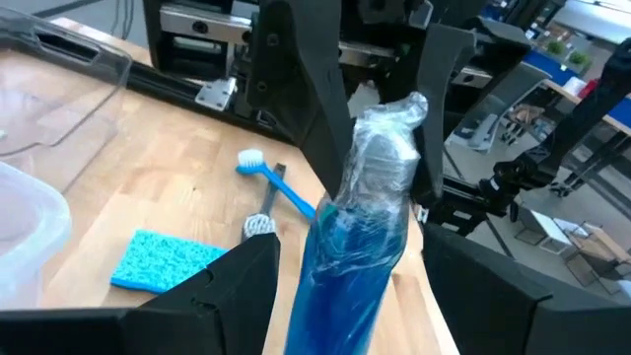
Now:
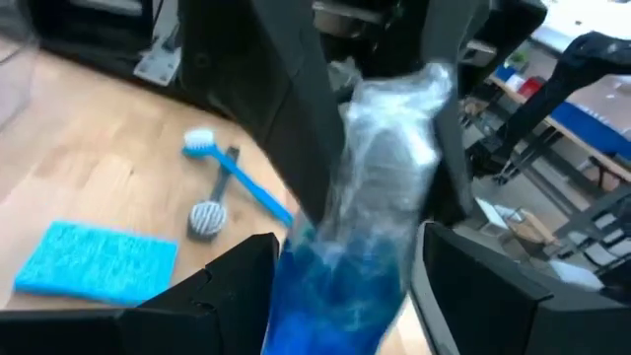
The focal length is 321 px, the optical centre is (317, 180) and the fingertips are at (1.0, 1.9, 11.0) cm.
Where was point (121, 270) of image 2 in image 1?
[189, 272]
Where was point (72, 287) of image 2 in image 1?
[152, 284]
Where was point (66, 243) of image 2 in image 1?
[147, 248]
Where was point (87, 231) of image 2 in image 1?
[162, 238]
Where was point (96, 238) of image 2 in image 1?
[169, 244]
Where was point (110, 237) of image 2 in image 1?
[180, 244]
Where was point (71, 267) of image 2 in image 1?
[151, 268]
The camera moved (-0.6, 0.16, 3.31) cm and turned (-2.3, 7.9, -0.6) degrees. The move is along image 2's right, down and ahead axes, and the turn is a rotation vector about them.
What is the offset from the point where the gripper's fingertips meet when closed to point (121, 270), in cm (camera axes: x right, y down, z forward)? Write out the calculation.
Match in image 1: (189, 272)
Lens distortion: small, but the point shifts too little to triangulate reliably
Depth by eye ≈ 26.7 cm
Right of the camera ≈ -16.6 cm
Down from the camera ≈ 7.6 cm
Offset = (right, down, depth) - fingertips = (-16.6, 7.6, 26.7) - (1.0, 1.9, 11.0) = (-17.6, 5.7, 15.7) cm
Would the fingertips close on that exact spot? no
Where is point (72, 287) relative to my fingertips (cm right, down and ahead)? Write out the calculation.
Match in image 1: (152, 284)
Lens distortion: small, but the point shifts too little to triangulate reliably
Depth by eye ≈ 24.1 cm
Right of the camera ≈ -18.7 cm
Down from the camera ≈ 8.2 cm
Offset = (right, down, depth) - fingertips = (-18.7, 8.2, 24.1) - (1.0, 1.9, 11.0) = (-19.7, 6.3, 13.1) cm
Would the fingertips close on that exact spot? no
